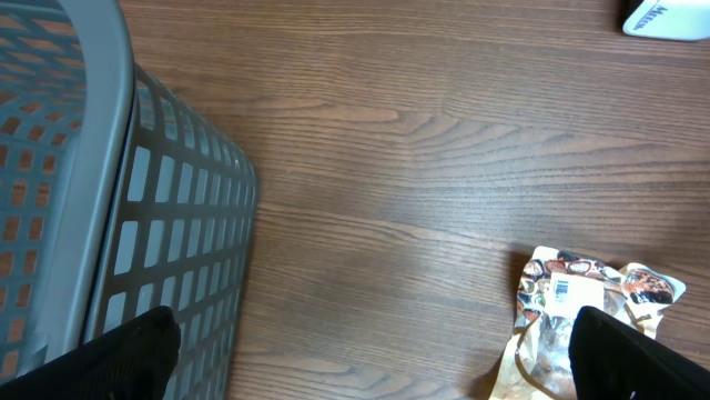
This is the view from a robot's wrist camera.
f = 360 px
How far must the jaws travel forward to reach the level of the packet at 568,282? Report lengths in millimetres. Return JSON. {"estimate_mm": 209}
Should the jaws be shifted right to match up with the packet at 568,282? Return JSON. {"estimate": true}
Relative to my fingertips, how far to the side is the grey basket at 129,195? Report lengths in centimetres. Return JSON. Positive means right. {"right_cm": -10.5}
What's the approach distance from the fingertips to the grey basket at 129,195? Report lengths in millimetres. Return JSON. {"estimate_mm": 80}
